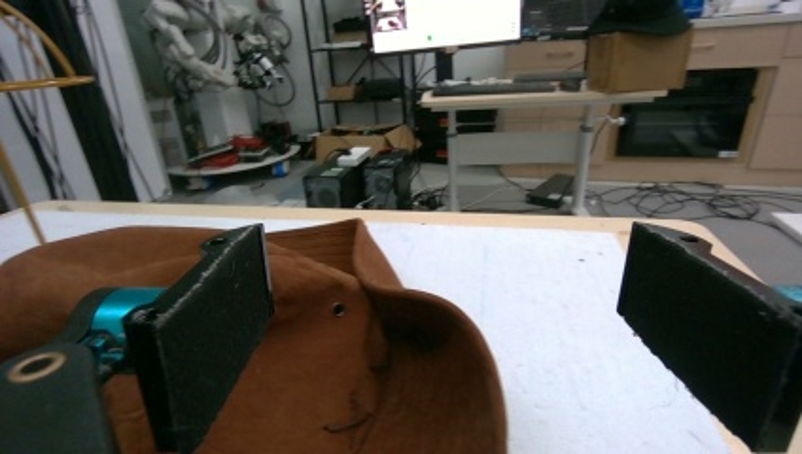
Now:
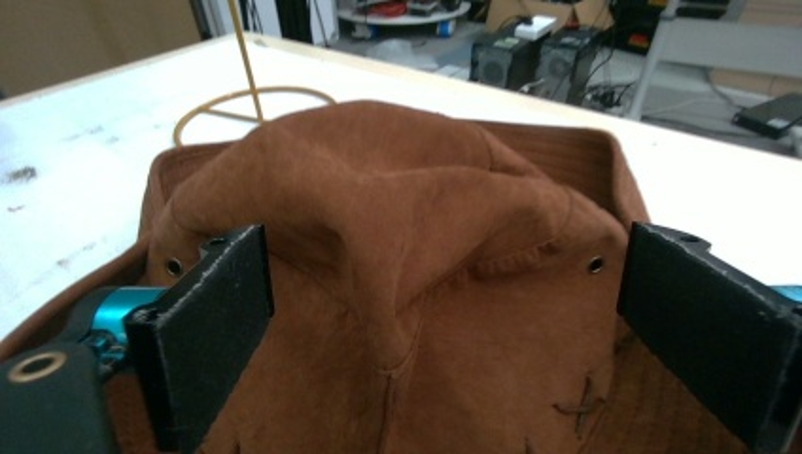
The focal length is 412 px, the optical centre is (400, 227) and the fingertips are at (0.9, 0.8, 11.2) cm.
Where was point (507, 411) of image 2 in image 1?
[280, 443]
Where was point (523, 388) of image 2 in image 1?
[292, 421]
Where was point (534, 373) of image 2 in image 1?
[302, 406]
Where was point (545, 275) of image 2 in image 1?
[299, 326]
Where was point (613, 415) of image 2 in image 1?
[382, 424]
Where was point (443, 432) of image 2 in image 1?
out of view
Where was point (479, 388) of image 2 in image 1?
[250, 429]
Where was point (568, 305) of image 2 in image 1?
[322, 345]
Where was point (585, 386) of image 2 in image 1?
[350, 405]
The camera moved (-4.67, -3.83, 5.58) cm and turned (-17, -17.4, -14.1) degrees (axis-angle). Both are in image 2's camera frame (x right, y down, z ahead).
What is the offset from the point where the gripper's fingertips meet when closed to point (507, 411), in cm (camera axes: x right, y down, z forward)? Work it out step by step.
In image 1: (280, 443)
Lens distortion: small
Corrected for the turn = (280, 443) rotated by (17, 17.4, 14.1) degrees = (385, 283)
Parallax in y = 283 − 411 = -128 px
Pixels from centre = 283 − 227 = 56 px
Depth = (focal length × move down − pixels from centre × move ahead) / parallax = (412 × (-3.83) − 56 × 5.58) / (-128) = (-1577.96 − 312.48) / (-128) = -1890.44 / (-128) = 14.8 cm
Right of the camera = (x − centre x) × depth / focal length = (507 − 400) × 14.8 / 412 = 3.8 cm
Down from the camera = (y − centre y) × depth / focal length = (411 − 227) × 14.8 / 412 = 6.6 cm
From the fingertips = (right, down, depth) − fingertips = (3.8, 6.6, 14.8) − (0.9, 0.8, 11.2) = (2.9, 5.8, 3.6) cm
Between the fingers? no
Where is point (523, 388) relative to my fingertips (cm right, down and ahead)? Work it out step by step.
In image 1: (292, 421)
Lens distortion: small
Corrected for the turn = (292, 421) rotated by (17, 17.4, 14.1) degrees = (398, 269)
Parallax in x = 398 − 523 = -125 px
Pixels from centre = 398 − 400 = -2 px
Depth = (focal length × move right − pixels from centre × move ahead) / parallax = (412 × (-4.67) − (-2) × 5.58) / (-125) = (-1924.04 − (-11.16)) / (-125) = -1912.88 / (-125) = 15.3 cm
Right of the camera = (x − centre x) × depth / focal length = (523 − 400) × 15.3 / 412 = 4.6 cm
Down from the camera = (y − centre y) × depth / focal length = (388 − 227) × 15.3 / 412 = 6.0 cm
From the fingertips = (right, down, depth) − fingertips = (4.6, 6.0, 15.3) − (0.9, 0.8, 11.2) = (3.7, 5.2, 4.1) cm
Between the fingers? no
